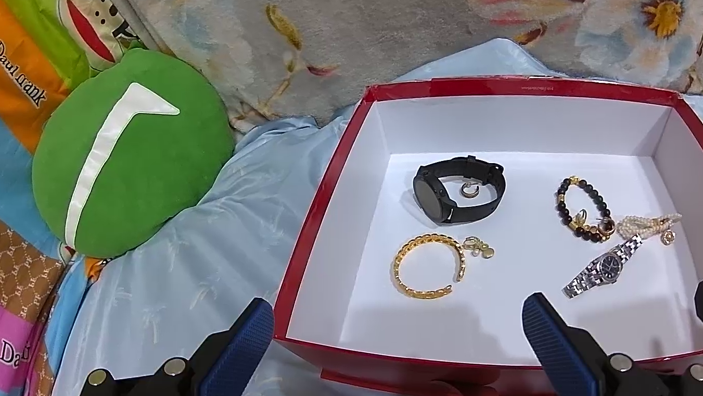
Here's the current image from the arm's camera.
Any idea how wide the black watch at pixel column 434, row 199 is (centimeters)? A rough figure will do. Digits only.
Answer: 8
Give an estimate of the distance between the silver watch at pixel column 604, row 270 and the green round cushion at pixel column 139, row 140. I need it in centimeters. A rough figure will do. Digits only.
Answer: 55
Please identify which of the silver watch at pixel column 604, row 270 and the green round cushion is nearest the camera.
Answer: silver watch
